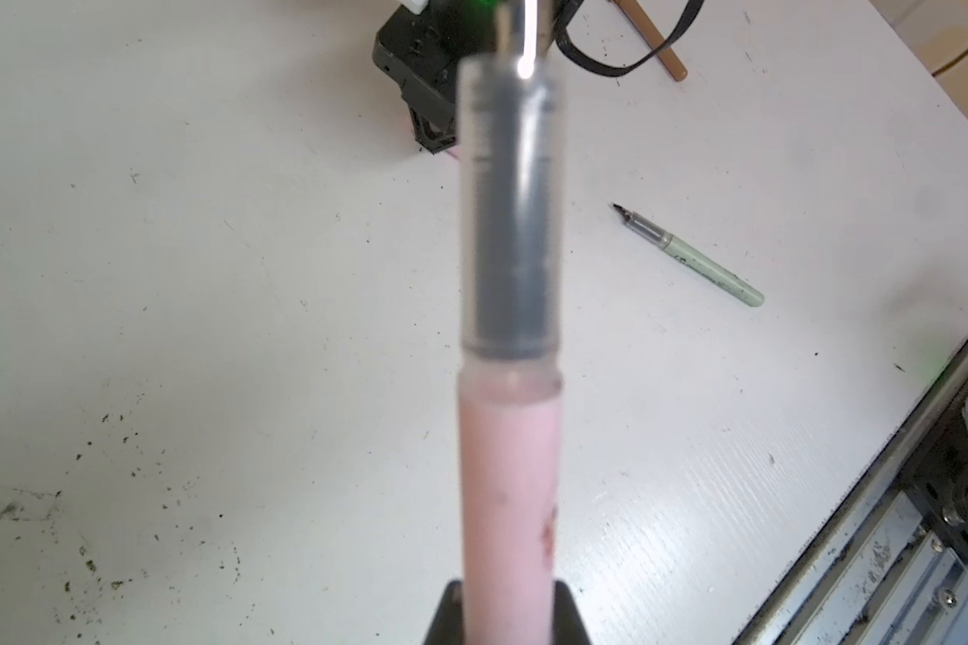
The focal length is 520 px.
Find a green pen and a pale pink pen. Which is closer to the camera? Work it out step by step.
Green pen: pixel (641, 224), depth: about 36.2 cm
Pale pink pen: pixel (501, 454), depth: about 5.4 cm
Compare the depths: 5.4 < 36.2
Closer to the camera: pale pink pen
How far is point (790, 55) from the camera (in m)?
0.472
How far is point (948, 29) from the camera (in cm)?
54.6
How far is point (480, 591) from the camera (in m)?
0.061
